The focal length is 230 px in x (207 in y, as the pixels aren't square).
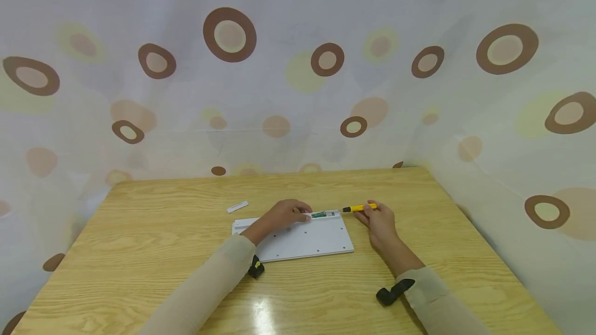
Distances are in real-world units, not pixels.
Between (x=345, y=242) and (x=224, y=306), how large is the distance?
0.966 ft

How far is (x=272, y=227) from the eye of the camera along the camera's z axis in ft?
1.68

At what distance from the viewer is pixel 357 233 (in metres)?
0.56

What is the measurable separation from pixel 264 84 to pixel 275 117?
0.321 ft

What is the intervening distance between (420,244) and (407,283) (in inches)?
5.90

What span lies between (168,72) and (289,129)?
0.31 m

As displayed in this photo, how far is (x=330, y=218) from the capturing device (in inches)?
23.15

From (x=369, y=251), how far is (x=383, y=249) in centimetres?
4.8

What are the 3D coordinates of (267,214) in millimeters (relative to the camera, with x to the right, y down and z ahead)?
(-55, 116, 519)

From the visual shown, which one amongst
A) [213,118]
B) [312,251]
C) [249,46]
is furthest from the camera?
[213,118]

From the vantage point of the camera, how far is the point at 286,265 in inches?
19.96

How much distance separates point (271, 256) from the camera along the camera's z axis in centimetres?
51.3

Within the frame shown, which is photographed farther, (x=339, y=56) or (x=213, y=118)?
(x=213, y=118)

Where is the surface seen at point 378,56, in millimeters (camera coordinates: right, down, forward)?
(189, -273, 508)

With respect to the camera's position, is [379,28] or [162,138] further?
[162,138]

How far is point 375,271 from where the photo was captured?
507 mm

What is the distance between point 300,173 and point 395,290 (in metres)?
0.43

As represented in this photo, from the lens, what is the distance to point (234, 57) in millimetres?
483

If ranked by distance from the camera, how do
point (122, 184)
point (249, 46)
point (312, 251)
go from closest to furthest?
point (249, 46), point (312, 251), point (122, 184)

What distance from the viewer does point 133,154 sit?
2.080 feet

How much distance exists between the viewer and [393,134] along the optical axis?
672mm

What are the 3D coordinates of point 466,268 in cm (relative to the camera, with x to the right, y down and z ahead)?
(37.9, 24.2, 50.3)

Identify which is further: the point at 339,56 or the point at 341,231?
the point at 341,231
